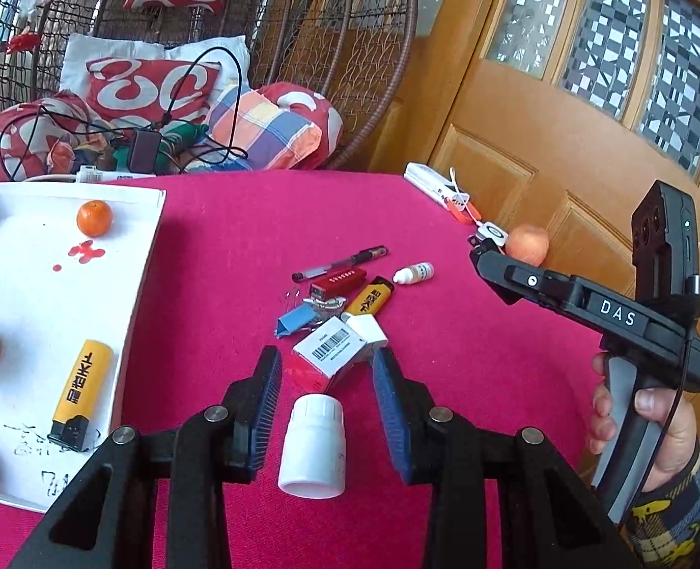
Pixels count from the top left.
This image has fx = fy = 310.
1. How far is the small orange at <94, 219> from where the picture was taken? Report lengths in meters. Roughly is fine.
Somewhere near 0.22 meters.
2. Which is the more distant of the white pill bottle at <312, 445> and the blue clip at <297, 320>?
Looks like the blue clip.
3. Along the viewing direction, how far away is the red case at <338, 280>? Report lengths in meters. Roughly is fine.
0.29 meters from the camera.
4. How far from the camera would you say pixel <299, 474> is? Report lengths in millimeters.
Approximately 137 millimeters.
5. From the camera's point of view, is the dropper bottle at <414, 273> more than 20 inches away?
no
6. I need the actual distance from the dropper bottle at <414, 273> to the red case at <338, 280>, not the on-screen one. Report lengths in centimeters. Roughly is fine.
~11 centimeters
